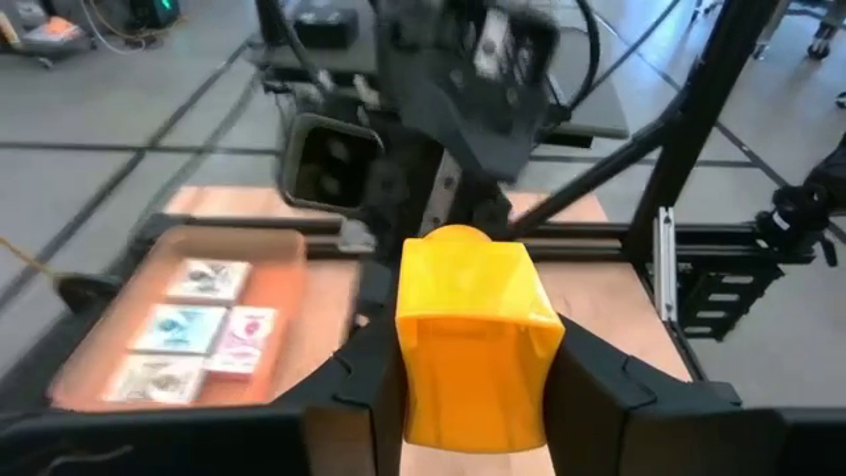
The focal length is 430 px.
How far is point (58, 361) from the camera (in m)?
0.468
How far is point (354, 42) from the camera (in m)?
0.923
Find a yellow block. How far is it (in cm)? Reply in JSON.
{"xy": [480, 328], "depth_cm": 8.3}
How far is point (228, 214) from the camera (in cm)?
69.1
